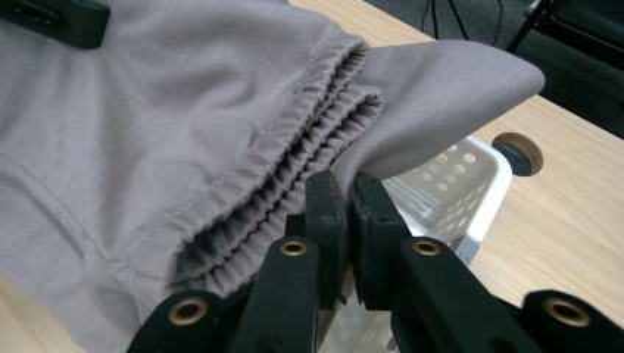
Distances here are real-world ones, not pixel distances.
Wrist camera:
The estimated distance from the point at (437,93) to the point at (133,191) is 5.8 inches.
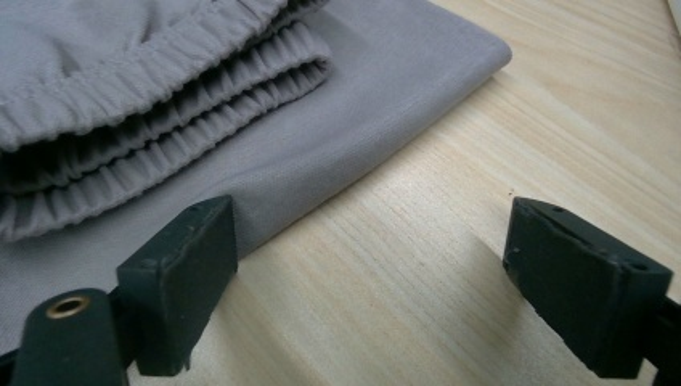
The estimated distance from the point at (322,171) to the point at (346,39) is 2.6 inches.
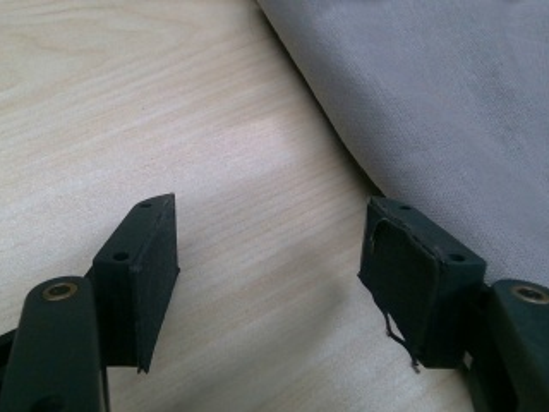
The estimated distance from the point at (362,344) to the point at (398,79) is 3.4 inches.
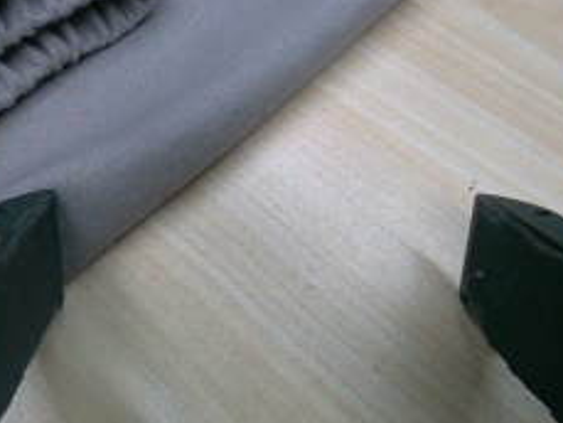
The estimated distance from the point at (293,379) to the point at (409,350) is 0.9 inches.
